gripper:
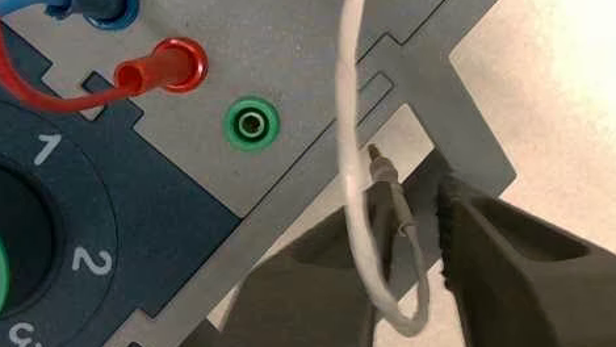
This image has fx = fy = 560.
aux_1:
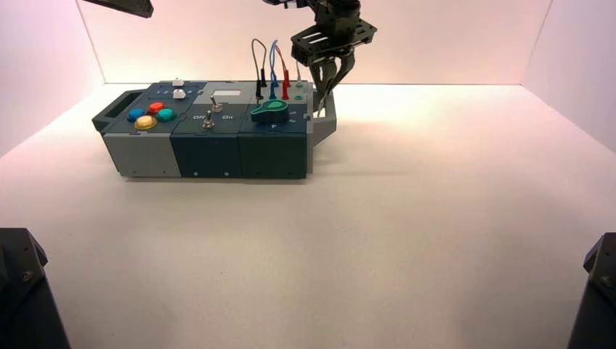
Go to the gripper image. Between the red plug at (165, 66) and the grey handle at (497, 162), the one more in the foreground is the red plug.
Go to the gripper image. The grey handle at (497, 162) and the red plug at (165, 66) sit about 9 cm from each other.
